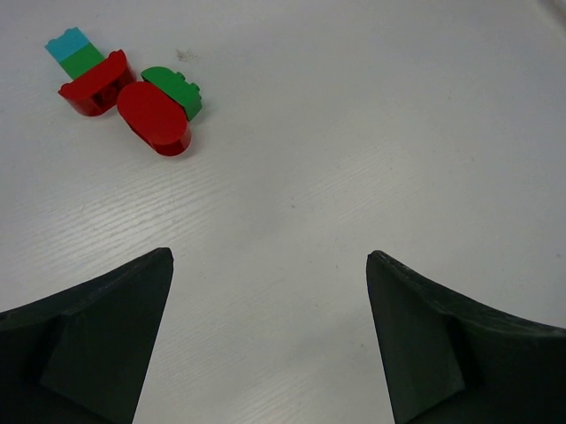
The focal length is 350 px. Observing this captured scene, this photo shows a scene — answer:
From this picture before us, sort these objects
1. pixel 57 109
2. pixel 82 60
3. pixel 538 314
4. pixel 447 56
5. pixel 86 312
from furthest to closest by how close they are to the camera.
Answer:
1. pixel 447 56
2. pixel 538 314
3. pixel 57 109
4. pixel 82 60
5. pixel 86 312

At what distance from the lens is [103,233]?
29.4 centimetres

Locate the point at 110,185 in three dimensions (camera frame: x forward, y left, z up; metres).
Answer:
(0.301, 0.148, 0.027)

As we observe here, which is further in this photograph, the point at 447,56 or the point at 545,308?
the point at 447,56

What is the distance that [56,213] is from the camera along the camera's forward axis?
291 millimetres

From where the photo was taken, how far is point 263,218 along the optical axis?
314 millimetres

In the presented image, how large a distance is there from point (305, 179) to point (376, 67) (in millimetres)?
143

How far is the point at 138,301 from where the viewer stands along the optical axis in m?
0.114

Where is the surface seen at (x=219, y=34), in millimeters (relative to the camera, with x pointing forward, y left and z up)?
(336, 59, 179)

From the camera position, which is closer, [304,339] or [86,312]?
[86,312]

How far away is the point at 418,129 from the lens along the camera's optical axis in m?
0.348

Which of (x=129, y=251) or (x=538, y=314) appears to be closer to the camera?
(x=129, y=251)

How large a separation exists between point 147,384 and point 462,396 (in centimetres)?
27.4

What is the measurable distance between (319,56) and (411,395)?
1.072 feet

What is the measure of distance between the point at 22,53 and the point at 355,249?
0.351 m

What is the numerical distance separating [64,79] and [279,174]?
21.4 centimetres

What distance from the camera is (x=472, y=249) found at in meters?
0.335

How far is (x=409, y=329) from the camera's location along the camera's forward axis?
0.324 feet

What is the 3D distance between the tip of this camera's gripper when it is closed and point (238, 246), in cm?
16.1

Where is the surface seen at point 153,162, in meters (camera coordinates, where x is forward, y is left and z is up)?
(0.309, 0.113, 0.050)

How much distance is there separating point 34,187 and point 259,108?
0.686 ft

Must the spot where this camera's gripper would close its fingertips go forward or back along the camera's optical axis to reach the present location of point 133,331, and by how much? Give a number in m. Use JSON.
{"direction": "back", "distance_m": 0.038}

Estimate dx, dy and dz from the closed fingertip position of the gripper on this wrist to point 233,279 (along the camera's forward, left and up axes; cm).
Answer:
(15.3, 3.5, -3.7)

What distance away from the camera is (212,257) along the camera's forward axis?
0.303 meters

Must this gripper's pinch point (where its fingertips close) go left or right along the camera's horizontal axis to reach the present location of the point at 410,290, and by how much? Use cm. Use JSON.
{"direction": "right", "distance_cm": 4.3}

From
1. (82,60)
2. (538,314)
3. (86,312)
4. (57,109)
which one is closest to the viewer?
(86,312)

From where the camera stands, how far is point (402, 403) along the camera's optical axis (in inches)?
4.11
